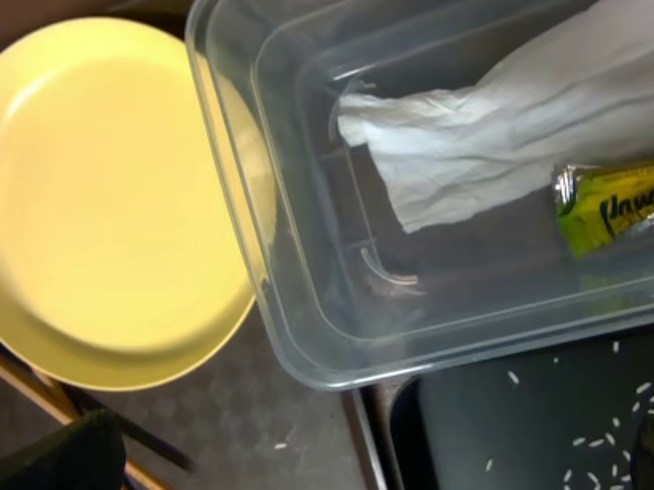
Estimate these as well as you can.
Prompt: Question for the scene: gripper goes 80 millimeters ahead in its facing direction — is the yellow plate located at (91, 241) still beyond it? True or false?
Response: true

Prompt: Operator question: is the yellow plate to the gripper's left in this view? True or false?
Response: true

